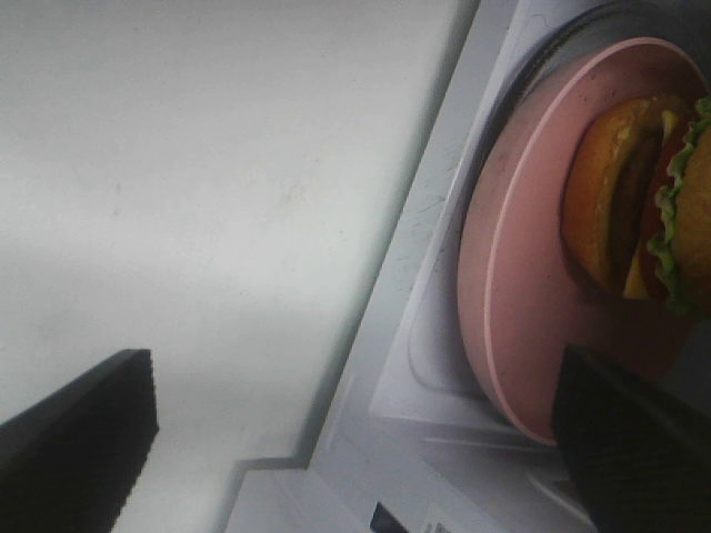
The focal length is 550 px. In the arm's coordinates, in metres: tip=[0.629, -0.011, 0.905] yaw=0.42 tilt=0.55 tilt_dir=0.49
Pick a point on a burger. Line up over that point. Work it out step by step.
Burger: at (636, 230)
Going straight down, the gripper lands at: (167, 219)
Error right in the picture: about 0.205 m
Error up in the picture: about -0.013 m
Picture right, in the arm's axes = (cos(yaw), sin(yaw)) = (cos(0.42), sin(0.42)) = (0.913, 0.408)
Picture up, in the arm's axes = (-sin(yaw), cos(yaw)) = (-0.408, 0.913)
Move = error right * picture right + error up * picture up = 0.205 * (0.913, 0.408) + (-0.013) * (-0.408, 0.913) = (0.192, 0.072) m
Goal = tip + move = (0.629, -0.011) + (0.192, 0.072) = (0.821, 0.061) m
Distance to move = sqrt(0.192^2 + 0.072^2) = 0.205 m
Already lined up (within 0.02 m)? 0.205 >= 0.02, so no
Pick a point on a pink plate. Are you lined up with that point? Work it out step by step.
Pink plate: at (527, 302)
Going straight down, the gripper lands at: (167, 219)
Error right in the picture: about 0.172 m
Error up in the picture: about -0.058 m
Picture right, in the arm's axes = (cos(yaw), sin(yaw)) = (cos(0.42), sin(0.42)) = (0.913, 0.408)
Picture up, in the arm's axes = (-sin(yaw), cos(yaw)) = (-0.408, 0.913)
Move = error right * picture right + error up * picture up = 0.172 * (0.913, 0.408) + (-0.058) * (-0.408, 0.913) = (0.181, 0.017) m
Goal = tip + move = (0.629, -0.011) + (0.181, 0.017) = (0.810, 0.006) m
Distance to move = sqrt(0.181^2 + 0.017^2) = 0.182 m
Lined up (within 0.02 m)? 0.182 >= 0.02, so no
